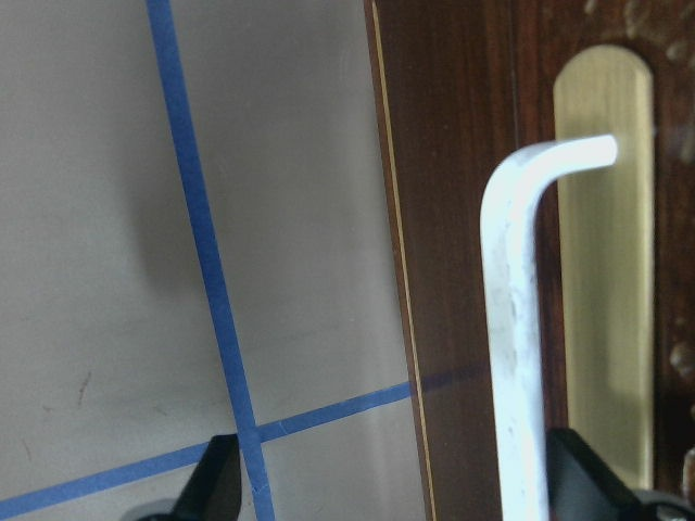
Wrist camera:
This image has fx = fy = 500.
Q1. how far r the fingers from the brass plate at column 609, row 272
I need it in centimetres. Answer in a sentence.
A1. The separation between the fingertips and the brass plate at column 609, row 272 measures 8.3 centimetres.

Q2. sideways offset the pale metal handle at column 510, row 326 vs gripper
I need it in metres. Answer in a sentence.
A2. Compared with the fingertips, the pale metal handle at column 510, row 326 sits off to the side by 0.028 metres right.

